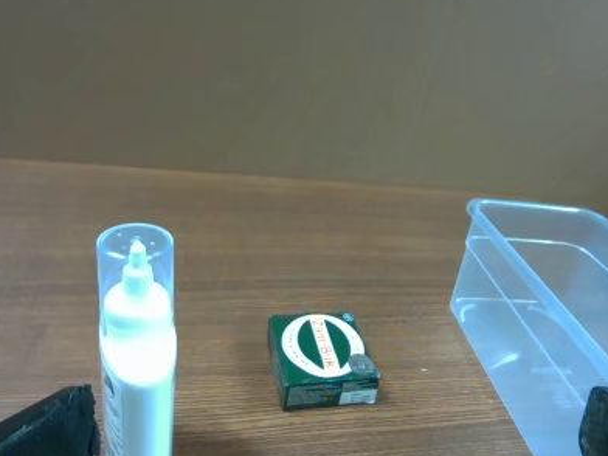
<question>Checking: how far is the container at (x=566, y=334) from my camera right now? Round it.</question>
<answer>Approx. 28cm.</answer>
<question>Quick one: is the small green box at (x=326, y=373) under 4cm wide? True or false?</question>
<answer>False.</answer>
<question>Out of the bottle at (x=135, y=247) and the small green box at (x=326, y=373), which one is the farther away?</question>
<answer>The small green box.</answer>
